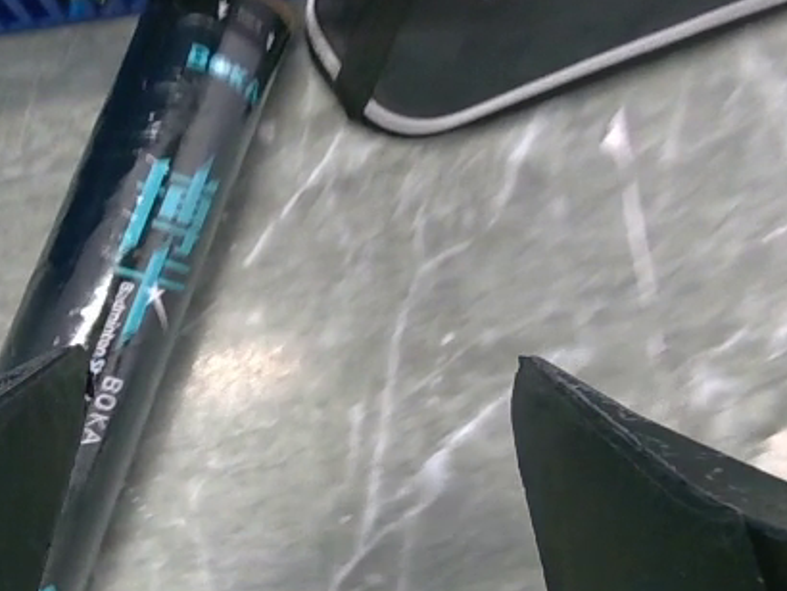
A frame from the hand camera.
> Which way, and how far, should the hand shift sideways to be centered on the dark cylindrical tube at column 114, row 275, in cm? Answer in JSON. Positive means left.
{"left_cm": 7.9}
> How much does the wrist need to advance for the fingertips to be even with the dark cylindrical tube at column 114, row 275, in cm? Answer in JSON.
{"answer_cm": 10.5}
